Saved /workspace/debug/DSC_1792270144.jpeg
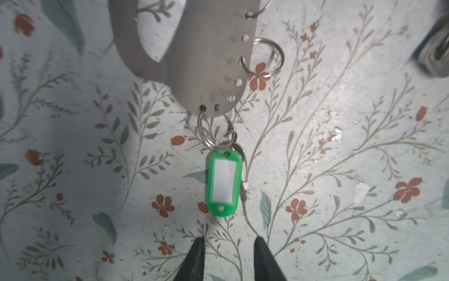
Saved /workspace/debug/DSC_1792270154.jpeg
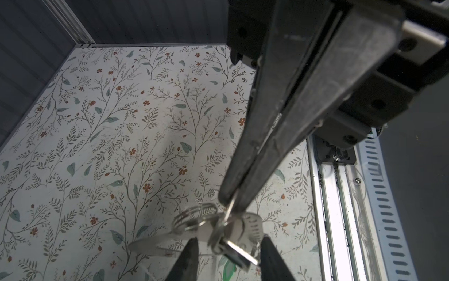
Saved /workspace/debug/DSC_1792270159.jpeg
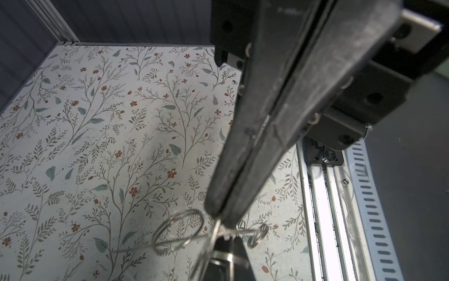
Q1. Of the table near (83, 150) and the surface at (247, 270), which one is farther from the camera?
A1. The table near (83, 150) sits farther back.

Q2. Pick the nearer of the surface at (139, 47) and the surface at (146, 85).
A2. Should be the surface at (146, 85).

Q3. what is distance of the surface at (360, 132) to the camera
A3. Approximately 9.3 cm.

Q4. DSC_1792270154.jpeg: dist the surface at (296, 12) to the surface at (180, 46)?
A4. Somewhere around 56.3 cm.

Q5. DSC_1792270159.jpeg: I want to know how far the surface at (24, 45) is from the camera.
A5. It's 52.7 cm away.

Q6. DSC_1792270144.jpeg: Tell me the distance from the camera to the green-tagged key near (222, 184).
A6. About 12.2 cm.

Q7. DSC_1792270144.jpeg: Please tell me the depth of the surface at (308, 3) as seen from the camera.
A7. It's 9.6 cm away.

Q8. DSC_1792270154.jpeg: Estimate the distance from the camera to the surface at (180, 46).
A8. That's 55.9 cm.

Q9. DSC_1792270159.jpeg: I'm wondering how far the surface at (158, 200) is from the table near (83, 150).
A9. I'd say 21.0 cm.

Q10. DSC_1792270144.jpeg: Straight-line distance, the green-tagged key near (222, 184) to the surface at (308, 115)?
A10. Around 6.9 cm, point to point.

